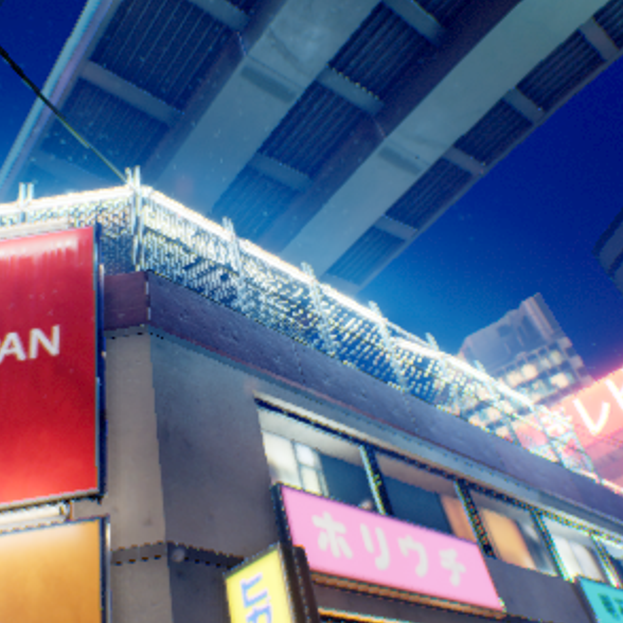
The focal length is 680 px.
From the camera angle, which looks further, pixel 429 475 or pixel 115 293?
pixel 429 475

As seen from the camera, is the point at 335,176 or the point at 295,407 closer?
the point at 295,407

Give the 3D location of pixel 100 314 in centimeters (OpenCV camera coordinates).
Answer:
(-282, 4, 867)

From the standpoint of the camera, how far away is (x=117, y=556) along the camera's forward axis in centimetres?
681

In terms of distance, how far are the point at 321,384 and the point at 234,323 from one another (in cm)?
187

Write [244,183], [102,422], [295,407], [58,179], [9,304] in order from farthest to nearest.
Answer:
[244,183]
[58,179]
[295,407]
[9,304]
[102,422]

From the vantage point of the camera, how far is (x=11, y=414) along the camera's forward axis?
7.60m

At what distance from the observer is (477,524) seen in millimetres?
12683

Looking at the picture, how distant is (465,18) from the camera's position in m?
20.7

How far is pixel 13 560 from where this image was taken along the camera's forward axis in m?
6.51

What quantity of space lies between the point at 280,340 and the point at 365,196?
13.0 meters

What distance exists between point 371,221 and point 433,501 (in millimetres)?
12861

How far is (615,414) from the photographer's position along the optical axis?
54562 mm

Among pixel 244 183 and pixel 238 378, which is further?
pixel 244 183

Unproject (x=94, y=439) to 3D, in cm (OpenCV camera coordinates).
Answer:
(-249, 145, 743)

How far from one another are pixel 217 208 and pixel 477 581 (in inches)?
647

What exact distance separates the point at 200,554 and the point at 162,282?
3.96 m

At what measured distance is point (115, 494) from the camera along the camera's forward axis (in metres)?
7.24

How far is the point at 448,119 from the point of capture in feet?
71.0

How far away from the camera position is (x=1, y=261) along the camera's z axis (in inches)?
364

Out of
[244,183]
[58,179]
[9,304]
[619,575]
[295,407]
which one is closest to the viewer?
[9,304]

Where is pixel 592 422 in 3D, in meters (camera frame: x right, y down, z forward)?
(20.94, 8.45, 55.47)

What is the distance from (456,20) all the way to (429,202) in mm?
7323
